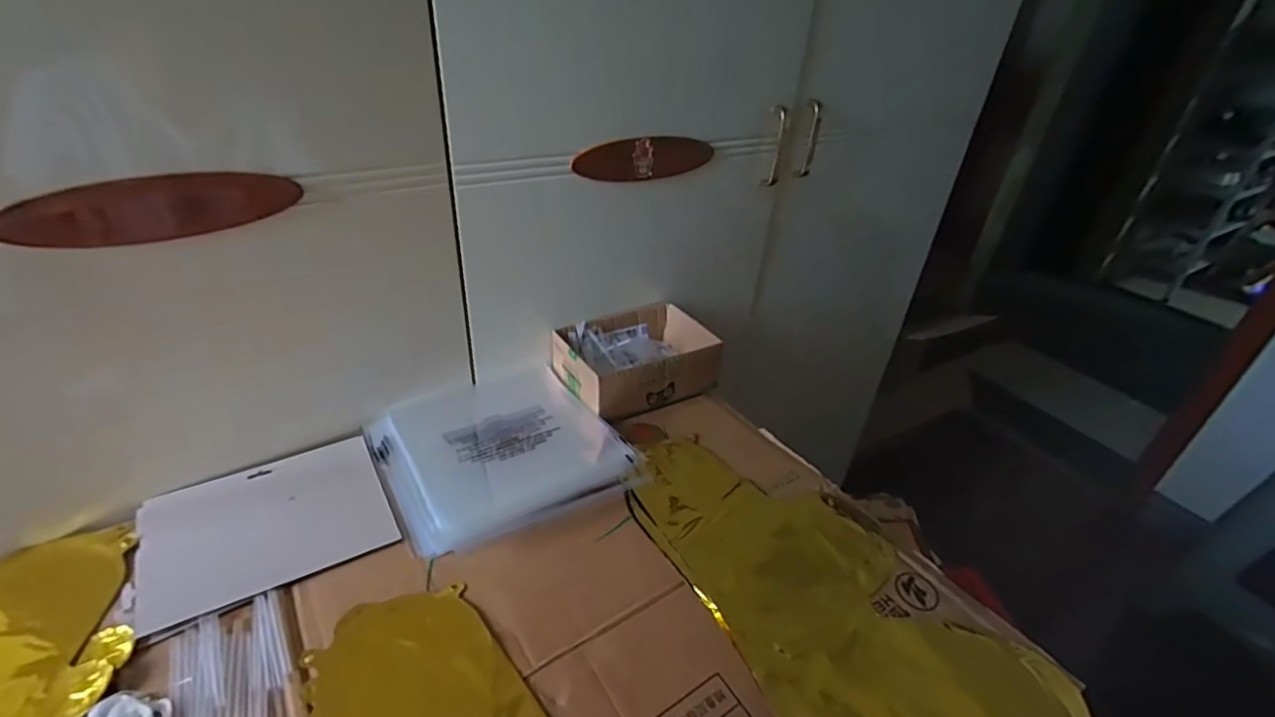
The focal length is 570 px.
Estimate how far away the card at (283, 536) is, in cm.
53.6
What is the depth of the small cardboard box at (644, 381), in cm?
72.9
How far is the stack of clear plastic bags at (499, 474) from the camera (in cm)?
62.4
